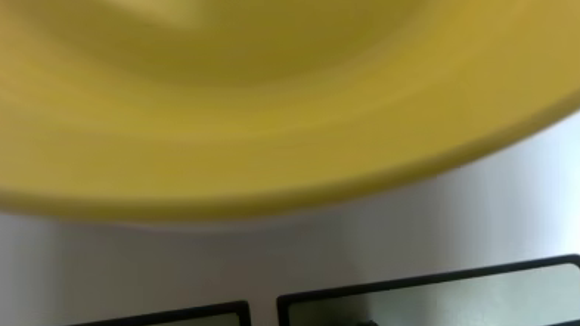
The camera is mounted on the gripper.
camera depth of point 545,322 ... 3.8 inches
depth reading for point 443,245 ... 3.7 inches
measured depth of point 167,90 ... 3.6 inches
point 115,252 distance from viewpoint ... 3.5 inches
point 149,298 z-depth ... 3.5 inches
point 290,103 camera range ... 3.6 inches
real distance point 106,73 to point 149,298 ... 1.6 inches
